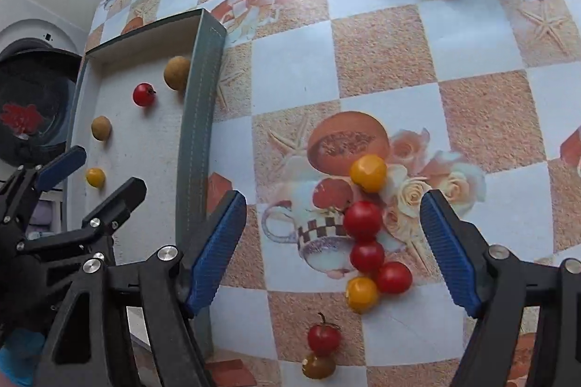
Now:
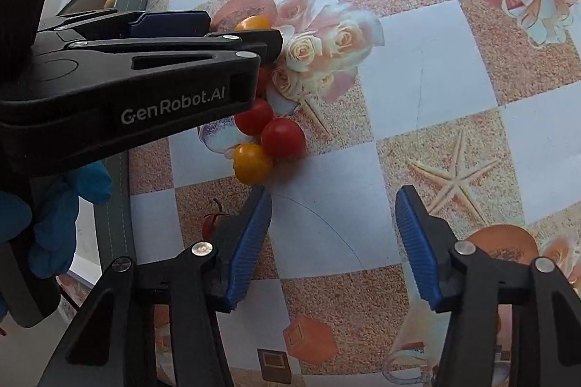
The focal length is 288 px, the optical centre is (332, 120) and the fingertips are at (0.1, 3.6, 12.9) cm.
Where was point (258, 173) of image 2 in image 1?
[368, 305]
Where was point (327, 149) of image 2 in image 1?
[425, 282]
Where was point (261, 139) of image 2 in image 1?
[375, 279]
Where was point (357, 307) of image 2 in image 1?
[423, 383]
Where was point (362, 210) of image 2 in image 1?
[444, 323]
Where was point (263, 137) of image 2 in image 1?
[378, 280]
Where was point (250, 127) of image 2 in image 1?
[364, 267]
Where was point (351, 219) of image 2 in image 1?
[433, 330]
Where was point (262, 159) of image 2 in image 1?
[372, 293]
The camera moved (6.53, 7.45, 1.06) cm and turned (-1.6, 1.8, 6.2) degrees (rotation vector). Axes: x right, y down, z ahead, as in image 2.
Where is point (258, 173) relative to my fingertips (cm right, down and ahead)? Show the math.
Same point in image 1: (368, 305)
Lens distortion: too large to triangulate
Estimated depth ~ 13.6 cm
Right of the camera = (x - centre x) * depth / focal length = (258 - 332) * 13.6 / 288 = -3.5 cm
Down from the camera = (y - centre y) * depth / focal length = (173 - 120) * 13.6 / 288 = 2.5 cm
Offset = (right, down, depth) - fingertips = (-3.5, 2.5, 13.6) - (0.1, 3.6, 12.9) = (-3.6, -1.1, 0.7) cm
Would the fingertips close on that exact spot? maybe
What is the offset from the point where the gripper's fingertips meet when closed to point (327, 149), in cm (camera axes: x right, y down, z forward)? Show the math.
Same point in image 1: (425, 282)
Lens distortion: too large to triangulate
Estimated depth ~ 14.5 cm
Right of the camera = (x - centre x) * depth / focal length = (327 - 332) * 14.5 / 288 = -0.3 cm
Down from the camera = (y - centre y) * depth / focal length = (149 - 120) * 14.5 / 288 = 1.5 cm
Offset = (right, down, depth) - fingertips = (-0.3, 1.5, 14.5) - (0.1, 3.6, 12.9) = (-0.4, -2.1, 1.6) cm
Would the fingertips close on that exact spot? no
